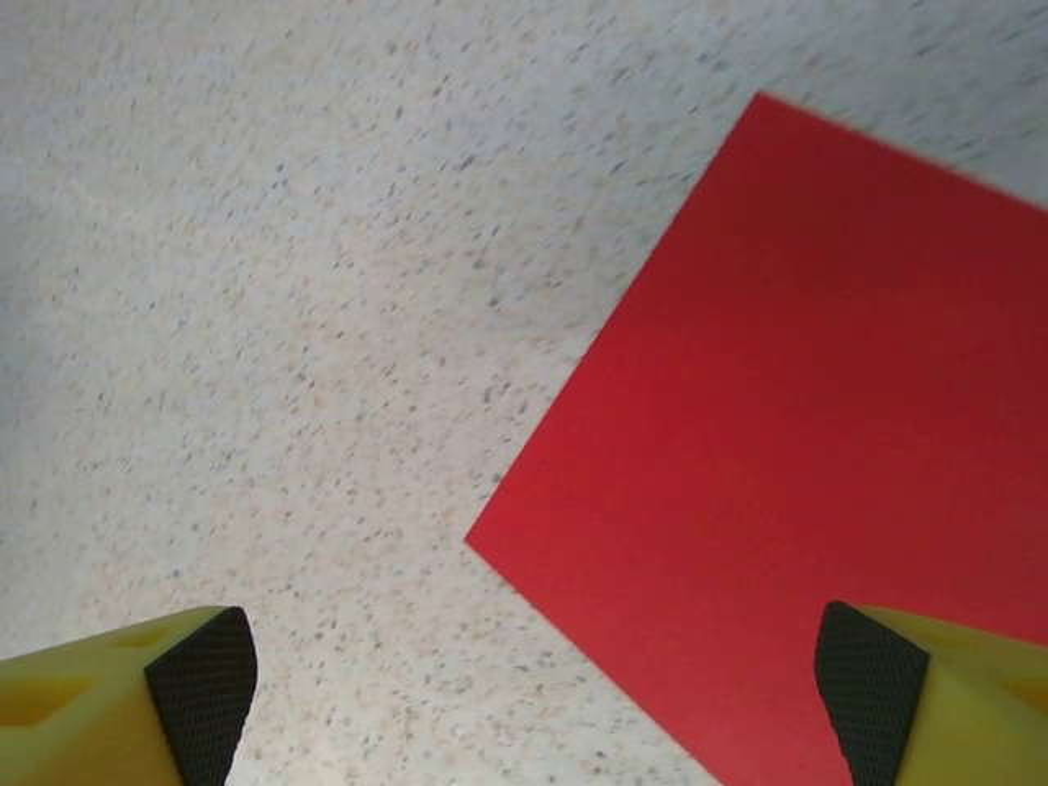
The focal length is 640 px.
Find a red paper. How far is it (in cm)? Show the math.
Pixel: (803, 418)
Edge pixels: (666, 727), (1012, 200)
Apparent size = sqrt((1012 - 666)^2 + (727 - 200)^2) = 630 px
True size: about 18.8 cm
Distance = focal length * true size / apparent size = 640 * 18.8 / 630 = 19.1 cm
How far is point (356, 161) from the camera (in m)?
0.289
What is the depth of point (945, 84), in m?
0.187
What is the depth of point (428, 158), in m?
0.270
